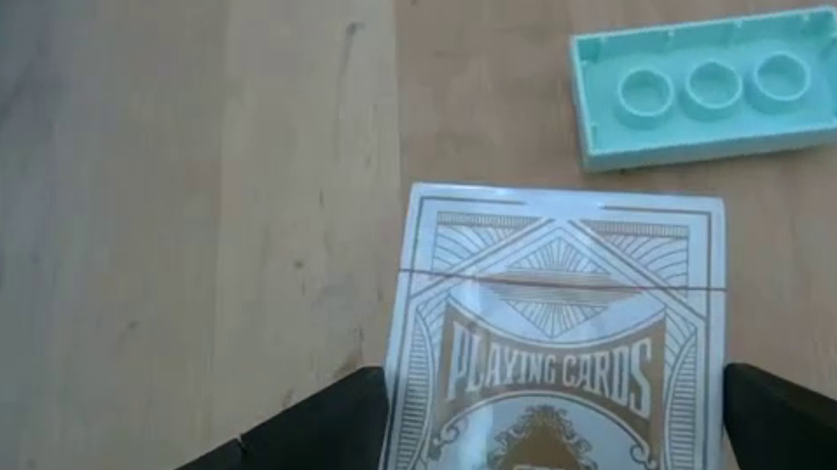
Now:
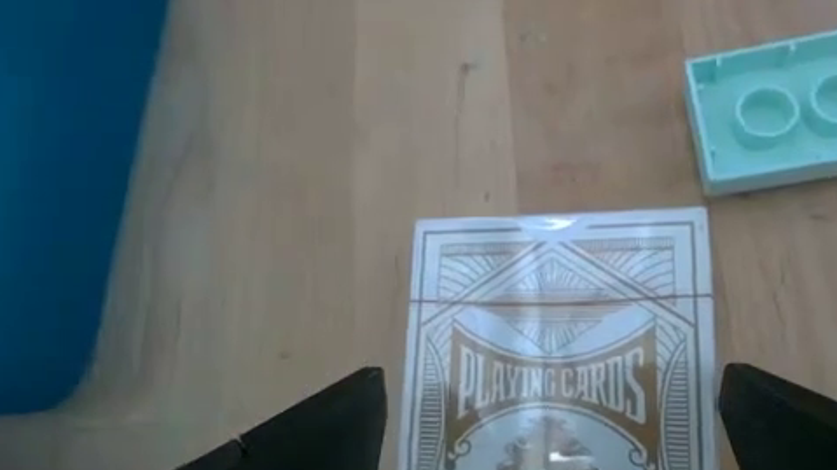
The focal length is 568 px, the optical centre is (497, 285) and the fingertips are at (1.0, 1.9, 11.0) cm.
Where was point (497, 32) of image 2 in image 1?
out of view
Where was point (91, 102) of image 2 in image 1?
out of view
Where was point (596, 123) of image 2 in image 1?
[483, 93]
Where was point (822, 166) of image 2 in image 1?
[694, 148]
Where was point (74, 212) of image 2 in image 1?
out of view
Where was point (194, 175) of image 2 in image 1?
[25, 116]
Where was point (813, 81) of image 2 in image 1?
[688, 66]
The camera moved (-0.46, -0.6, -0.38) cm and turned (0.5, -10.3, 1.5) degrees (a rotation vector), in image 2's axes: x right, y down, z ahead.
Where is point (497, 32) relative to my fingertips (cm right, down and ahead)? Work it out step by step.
Same point in image 1: out of view, so can't triangulate
Estimated depth ≈ 16.2 cm
Right of the camera = (x - centre x) × depth / focal length = (497 - 497) × 16.2 / 568 = 0.0 cm
Down from the camera = (y - centre y) × depth / focal length = (32 - 285) × 16.2 / 568 = -7.2 cm
From the fingertips = (right, down, depth) - fingertips = (0.0, -7.2, 16.2) - (1.0, 1.9, 11.0) = (-1.0, -9.1, 5.2) cm
Would closing now pinch that exact spot? no
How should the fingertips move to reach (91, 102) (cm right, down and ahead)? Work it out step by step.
Same point in image 1: out of view, so can't triangulate
Estimated depth ≈ 16.4 cm
Right of the camera ≈ -11.9 cm
Down from the camera ≈ -5.4 cm
From the fingertips = (right, down, depth) - fingertips = (-11.9, -5.4, 16.4) - (1.0, 1.9, 11.0) = (-12.9, -7.3, 5.4) cm
Would closing now pinch that exact spot? no
